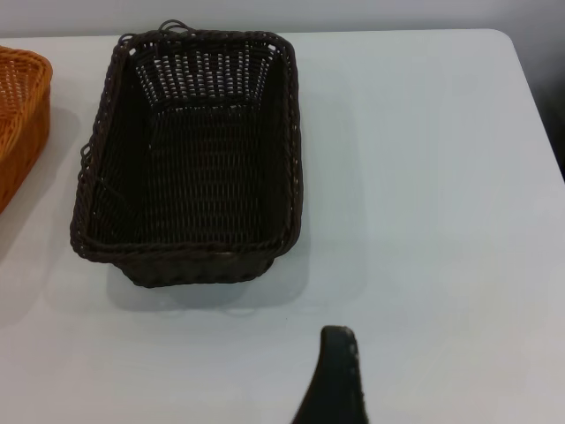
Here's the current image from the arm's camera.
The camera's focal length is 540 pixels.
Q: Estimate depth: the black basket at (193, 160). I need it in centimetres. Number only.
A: 61.1
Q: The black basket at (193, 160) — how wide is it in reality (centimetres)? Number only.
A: 20.3
